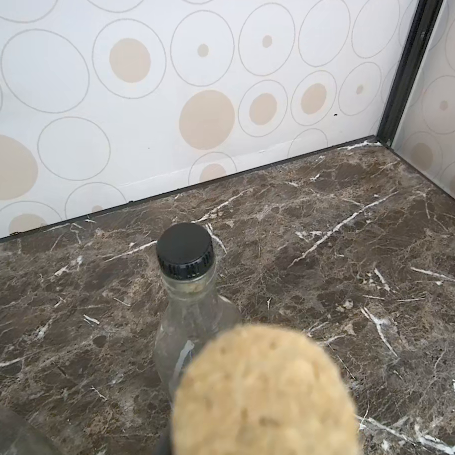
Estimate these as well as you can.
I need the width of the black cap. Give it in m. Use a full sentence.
The real-world width of the black cap is close to 0.028 m.
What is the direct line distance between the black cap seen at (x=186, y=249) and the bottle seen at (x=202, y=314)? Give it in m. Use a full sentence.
distance from the black cap seen at (x=186, y=249) to the bottle seen at (x=202, y=314) is roughly 0.045 m
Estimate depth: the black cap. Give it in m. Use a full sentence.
From the lens, the black cap is about 0.166 m away.
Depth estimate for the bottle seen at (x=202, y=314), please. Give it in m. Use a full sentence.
By my estimate, the bottle seen at (x=202, y=314) is 0.193 m from the camera.
